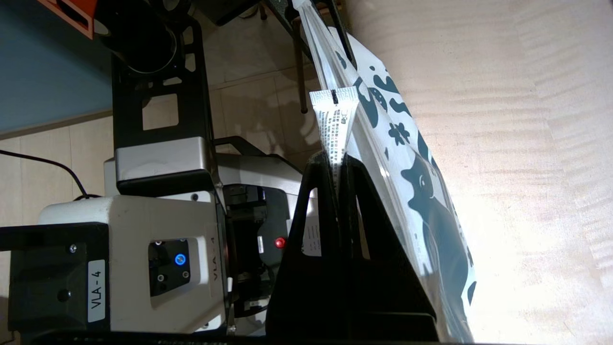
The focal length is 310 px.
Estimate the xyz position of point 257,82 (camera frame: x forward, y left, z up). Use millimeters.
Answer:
(1155, 193, 330)

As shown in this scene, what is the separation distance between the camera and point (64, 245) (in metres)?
0.211

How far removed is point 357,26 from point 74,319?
1.083 ft

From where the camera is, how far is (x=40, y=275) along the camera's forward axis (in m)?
0.205

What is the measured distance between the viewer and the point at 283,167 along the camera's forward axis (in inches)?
31.62

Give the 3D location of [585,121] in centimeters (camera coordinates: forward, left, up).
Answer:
(24.7, -22.4, 4.0)

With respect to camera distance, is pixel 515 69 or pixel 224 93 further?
pixel 224 93

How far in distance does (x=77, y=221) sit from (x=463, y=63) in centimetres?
33.6

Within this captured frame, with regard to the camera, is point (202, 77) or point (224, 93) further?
point (224, 93)

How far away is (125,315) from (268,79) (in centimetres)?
102.4

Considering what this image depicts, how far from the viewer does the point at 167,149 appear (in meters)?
0.471

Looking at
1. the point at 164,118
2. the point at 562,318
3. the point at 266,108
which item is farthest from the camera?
the point at 266,108

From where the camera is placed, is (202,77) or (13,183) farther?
(13,183)

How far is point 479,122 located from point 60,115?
138.3cm

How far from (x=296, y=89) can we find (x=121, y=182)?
77.8 centimetres

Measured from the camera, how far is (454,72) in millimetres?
266

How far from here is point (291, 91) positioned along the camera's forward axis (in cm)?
112.7

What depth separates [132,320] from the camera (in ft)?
0.774

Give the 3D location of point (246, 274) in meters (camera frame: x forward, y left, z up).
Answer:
(0.797, 0.162, -0.268)

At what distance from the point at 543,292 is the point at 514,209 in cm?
6.4

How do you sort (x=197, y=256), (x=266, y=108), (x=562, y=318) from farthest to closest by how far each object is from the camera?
(x=266, y=108), (x=197, y=256), (x=562, y=318)

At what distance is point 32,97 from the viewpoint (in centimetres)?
100.0

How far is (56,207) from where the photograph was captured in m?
0.237
